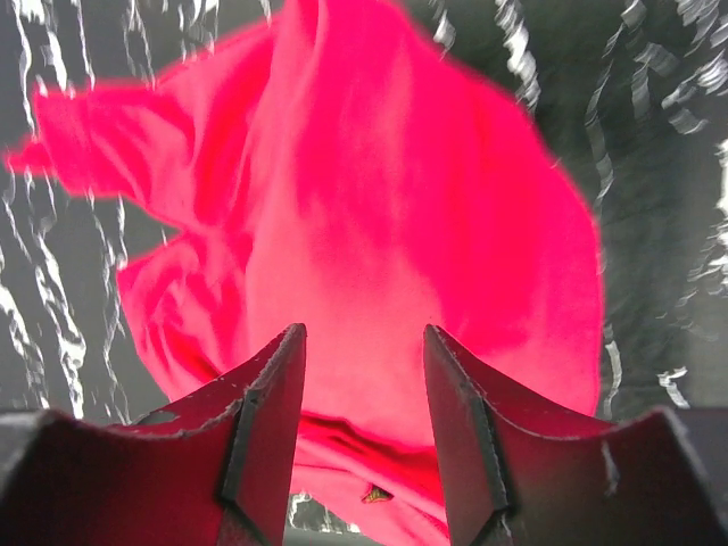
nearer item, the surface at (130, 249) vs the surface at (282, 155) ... The surface at (282, 155).
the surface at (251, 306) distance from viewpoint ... 24 centimetres.
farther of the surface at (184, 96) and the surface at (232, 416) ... The surface at (184, 96).
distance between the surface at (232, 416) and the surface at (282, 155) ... 17 centimetres.
